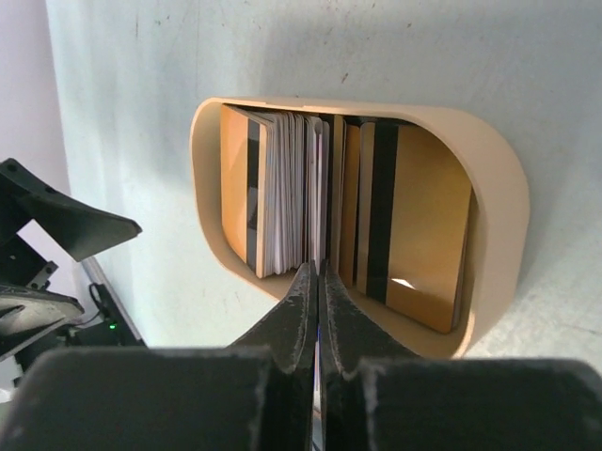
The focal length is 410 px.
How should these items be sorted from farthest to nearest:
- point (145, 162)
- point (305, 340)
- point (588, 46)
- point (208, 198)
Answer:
1. point (145, 162)
2. point (208, 198)
3. point (588, 46)
4. point (305, 340)

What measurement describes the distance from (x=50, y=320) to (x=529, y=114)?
0.30 m

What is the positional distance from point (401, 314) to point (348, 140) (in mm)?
84

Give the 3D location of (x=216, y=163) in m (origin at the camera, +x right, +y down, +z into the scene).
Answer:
(-0.050, -0.037, 0.248)

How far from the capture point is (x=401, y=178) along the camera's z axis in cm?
16.9

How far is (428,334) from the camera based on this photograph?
17.0cm

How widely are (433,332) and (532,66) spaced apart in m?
0.11

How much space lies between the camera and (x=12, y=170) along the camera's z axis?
0.35 metres

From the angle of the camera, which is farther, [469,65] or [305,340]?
[469,65]

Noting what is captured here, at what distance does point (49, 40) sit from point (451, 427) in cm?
80.1

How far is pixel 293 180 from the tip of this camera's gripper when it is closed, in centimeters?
6.6

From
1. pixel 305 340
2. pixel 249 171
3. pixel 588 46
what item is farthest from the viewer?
pixel 249 171

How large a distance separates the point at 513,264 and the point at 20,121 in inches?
31.35

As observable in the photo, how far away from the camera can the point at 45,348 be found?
595 mm

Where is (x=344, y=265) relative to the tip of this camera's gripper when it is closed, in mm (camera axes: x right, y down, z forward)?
(16, 3, 55)

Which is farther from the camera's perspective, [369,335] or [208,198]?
[208,198]

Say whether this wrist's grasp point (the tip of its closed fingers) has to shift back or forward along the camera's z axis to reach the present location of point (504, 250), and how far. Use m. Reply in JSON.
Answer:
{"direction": "back", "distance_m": 0.019}

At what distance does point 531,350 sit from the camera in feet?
0.52

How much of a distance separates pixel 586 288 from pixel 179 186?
0.33m

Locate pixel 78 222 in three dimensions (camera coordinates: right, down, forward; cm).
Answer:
(-18.7, -0.3, 35.0)

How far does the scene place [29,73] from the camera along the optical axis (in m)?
0.66

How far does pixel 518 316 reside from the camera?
15.9 cm

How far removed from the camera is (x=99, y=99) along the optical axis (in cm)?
50.8

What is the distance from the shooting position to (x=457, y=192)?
0.490 ft

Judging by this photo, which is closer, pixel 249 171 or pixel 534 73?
pixel 534 73

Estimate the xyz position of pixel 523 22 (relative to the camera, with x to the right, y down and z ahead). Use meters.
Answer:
(0.076, -0.070, 0.134)

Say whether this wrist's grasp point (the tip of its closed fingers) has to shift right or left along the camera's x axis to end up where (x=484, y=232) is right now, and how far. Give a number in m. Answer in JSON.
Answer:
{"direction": "right", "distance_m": 0.048}
